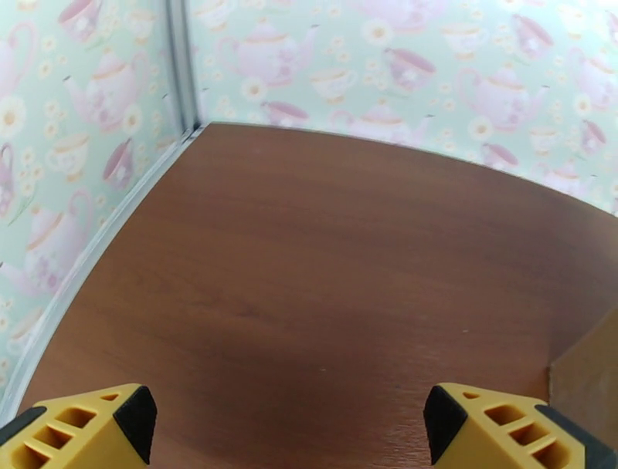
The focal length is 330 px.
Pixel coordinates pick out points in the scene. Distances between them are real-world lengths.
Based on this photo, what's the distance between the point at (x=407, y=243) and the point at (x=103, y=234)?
12.9 inches.

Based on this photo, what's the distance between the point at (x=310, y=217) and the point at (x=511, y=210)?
9.3 inches.

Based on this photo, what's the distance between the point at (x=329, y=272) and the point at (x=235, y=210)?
4.2 inches.

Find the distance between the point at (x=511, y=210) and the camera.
12.0 inches.

